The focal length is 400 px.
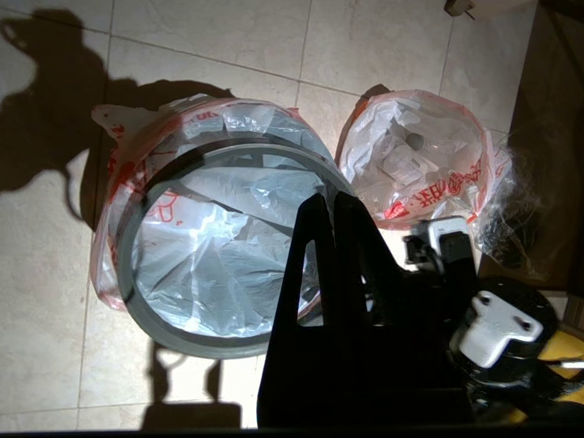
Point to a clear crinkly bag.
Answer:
(513, 225)

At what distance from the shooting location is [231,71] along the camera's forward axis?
67.3 centimetres

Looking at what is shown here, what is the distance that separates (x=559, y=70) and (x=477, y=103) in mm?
254

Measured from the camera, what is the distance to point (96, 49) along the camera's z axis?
60.2cm

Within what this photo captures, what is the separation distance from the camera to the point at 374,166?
2.398ft

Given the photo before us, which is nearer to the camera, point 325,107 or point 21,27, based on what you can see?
point 21,27

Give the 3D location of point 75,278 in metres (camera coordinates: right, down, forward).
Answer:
(-0.354, 0.097, 0.634)

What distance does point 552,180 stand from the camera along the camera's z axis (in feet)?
3.02

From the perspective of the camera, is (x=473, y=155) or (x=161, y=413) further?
(x=161, y=413)

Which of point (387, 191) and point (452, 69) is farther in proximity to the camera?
point (452, 69)

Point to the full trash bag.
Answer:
[417,158]

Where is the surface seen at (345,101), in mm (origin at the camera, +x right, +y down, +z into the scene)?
(96, -222, 750)

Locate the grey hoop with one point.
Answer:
(192, 346)

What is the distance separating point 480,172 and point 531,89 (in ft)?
1.73

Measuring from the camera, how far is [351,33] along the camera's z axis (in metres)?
0.74

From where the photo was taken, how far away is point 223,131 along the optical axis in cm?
38.6

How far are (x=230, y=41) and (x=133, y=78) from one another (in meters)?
0.17

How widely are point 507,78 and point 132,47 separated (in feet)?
2.52

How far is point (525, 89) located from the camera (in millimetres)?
889

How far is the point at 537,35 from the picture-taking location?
884 mm
